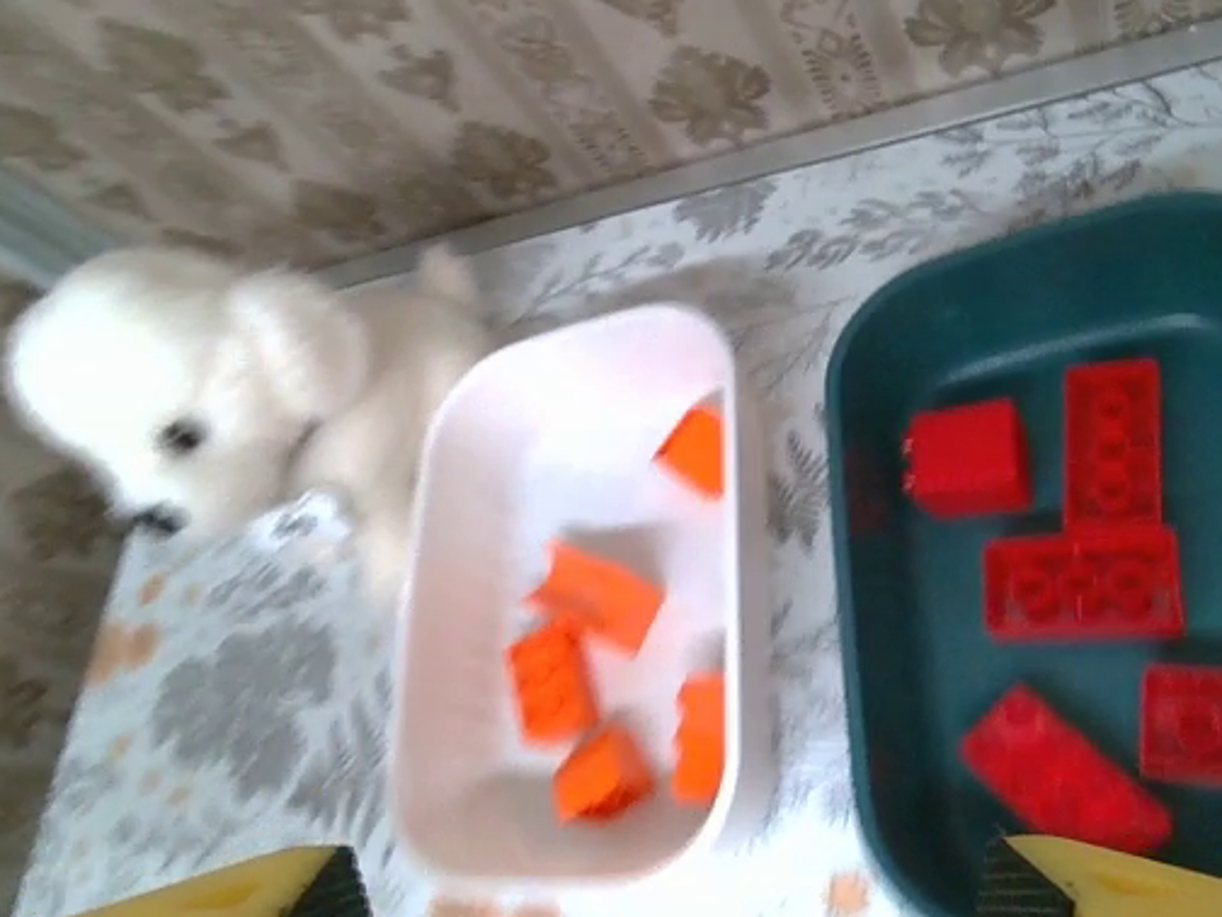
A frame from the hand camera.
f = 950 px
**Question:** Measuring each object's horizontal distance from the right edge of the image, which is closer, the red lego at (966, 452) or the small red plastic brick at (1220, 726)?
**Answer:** the small red plastic brick

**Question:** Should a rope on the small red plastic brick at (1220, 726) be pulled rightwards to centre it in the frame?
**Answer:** no

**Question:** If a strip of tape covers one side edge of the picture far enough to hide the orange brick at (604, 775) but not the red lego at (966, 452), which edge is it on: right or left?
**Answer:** left

